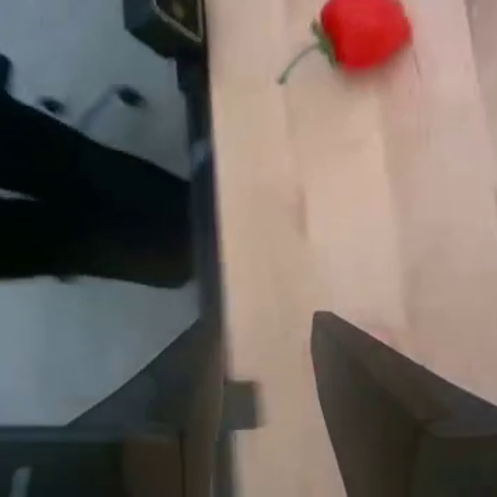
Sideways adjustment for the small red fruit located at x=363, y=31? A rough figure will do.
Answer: 5 centimeters to the right
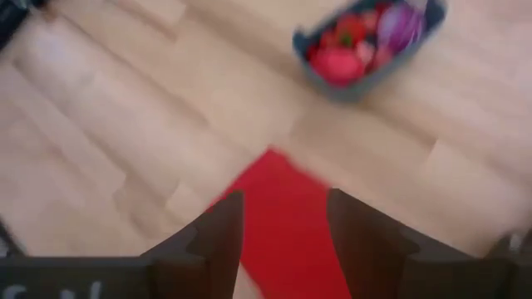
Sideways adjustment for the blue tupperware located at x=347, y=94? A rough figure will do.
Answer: 9 centimeters to the right
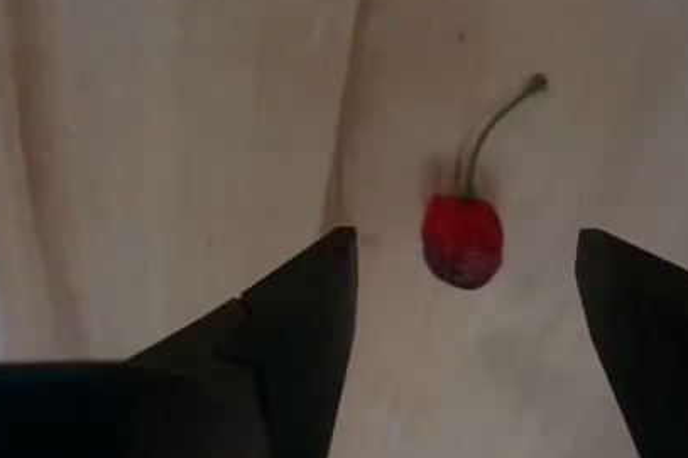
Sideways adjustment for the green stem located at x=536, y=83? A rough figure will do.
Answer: 2 centimeters to the right
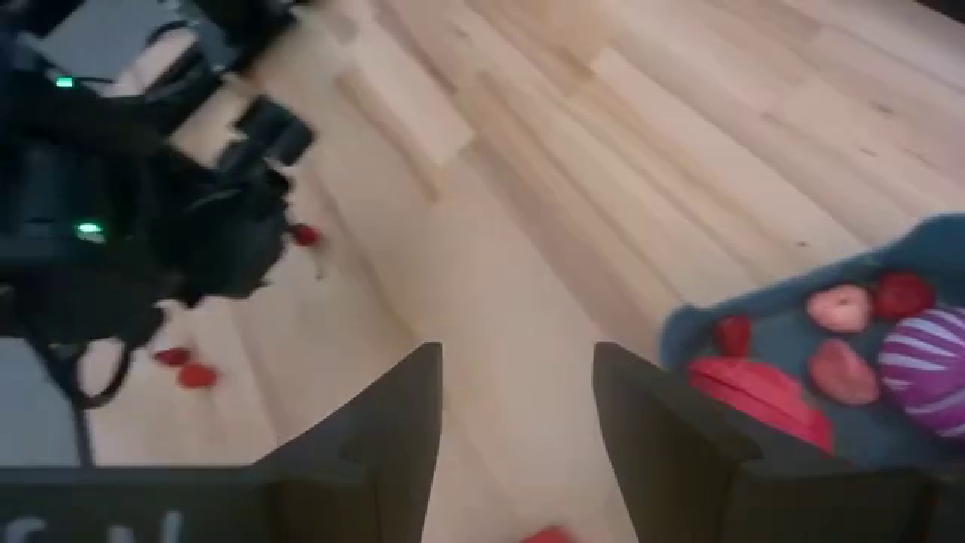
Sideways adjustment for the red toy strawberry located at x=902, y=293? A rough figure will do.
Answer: 20 centimeters to the right
